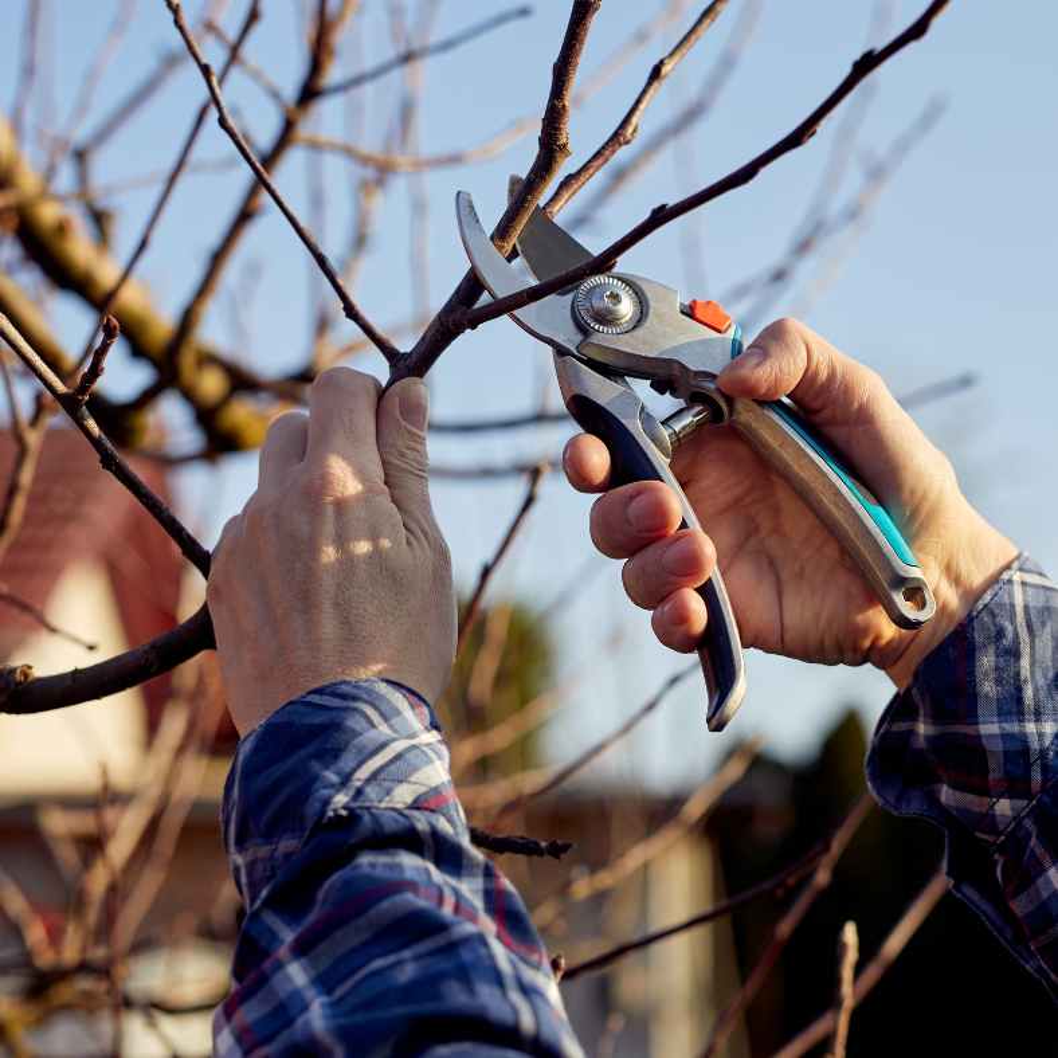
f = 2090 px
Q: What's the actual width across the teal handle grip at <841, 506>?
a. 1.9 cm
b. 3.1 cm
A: a. 1.9 cm
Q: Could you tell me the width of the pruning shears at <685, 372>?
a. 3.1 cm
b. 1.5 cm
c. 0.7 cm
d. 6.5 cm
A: d. 6.5 cm
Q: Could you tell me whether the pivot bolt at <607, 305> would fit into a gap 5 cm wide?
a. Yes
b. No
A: a. Yes
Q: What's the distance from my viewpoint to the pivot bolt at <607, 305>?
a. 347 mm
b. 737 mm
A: b. 737 mm
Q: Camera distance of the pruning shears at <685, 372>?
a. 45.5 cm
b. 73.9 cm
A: b. 73.9 cm
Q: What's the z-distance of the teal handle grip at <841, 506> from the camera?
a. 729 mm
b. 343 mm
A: a. 729 mm
